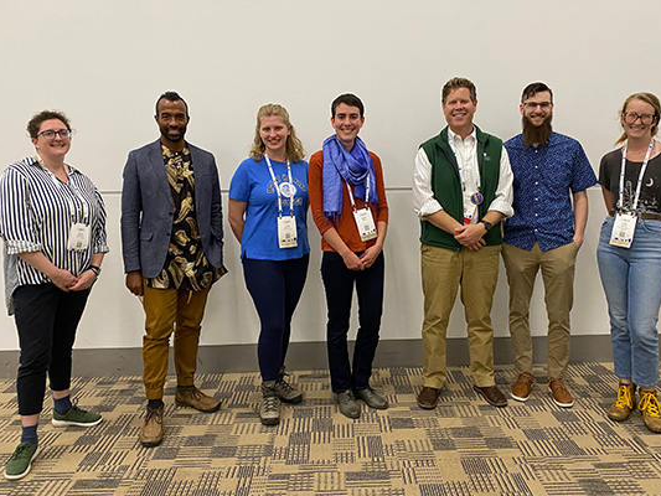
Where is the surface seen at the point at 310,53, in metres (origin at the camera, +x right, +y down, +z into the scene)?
(-0.13, -1.27, 3.21)

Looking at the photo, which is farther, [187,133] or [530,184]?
[187,133]

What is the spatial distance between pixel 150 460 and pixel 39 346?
0.72 metres

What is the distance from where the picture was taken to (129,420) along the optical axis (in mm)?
2738

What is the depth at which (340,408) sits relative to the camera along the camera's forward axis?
2718 millimetres

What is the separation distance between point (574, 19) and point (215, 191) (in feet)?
8.51

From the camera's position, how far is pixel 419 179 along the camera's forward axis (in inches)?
106

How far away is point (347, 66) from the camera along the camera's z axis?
3.22 metres

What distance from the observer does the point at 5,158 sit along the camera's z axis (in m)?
3.31

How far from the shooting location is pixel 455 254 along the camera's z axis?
2675 mm

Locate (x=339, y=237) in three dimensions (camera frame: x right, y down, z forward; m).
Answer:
(0.05, -0.05, 2.54)

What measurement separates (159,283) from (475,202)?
66.6 inches

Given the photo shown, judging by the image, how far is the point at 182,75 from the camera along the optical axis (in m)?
3.24

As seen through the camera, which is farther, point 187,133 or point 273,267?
point 187,133

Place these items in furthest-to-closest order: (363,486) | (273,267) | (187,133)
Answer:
(187,133) → (273,267) → (363,486)

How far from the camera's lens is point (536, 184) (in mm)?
2711

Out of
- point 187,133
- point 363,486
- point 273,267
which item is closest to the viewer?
point 363,486

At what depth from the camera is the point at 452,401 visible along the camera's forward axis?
2.82 meters

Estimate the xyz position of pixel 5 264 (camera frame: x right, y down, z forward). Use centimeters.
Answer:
(-146, 8, 226)

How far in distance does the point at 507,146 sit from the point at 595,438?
5.26 ft

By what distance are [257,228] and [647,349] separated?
211cm

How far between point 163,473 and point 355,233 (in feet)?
4.71

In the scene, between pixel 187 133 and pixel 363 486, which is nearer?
pixel 363 486
